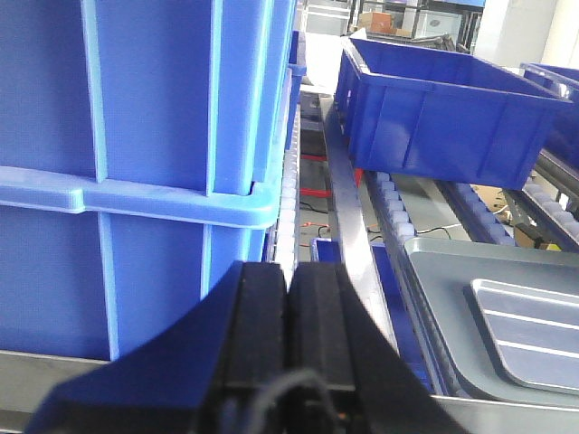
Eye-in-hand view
Is pixel column 275, row 177 at less than 30 inches from the camera? Answer yes or no.
Yes
Tell me the distance between the tall blue bin at column 136, row 171 and pixel column 337, row 152. Measure in inches. Just the number.
25.4
What distance separates pixel column 121, row 246 from the camera (inches)? Just the number.
11.7
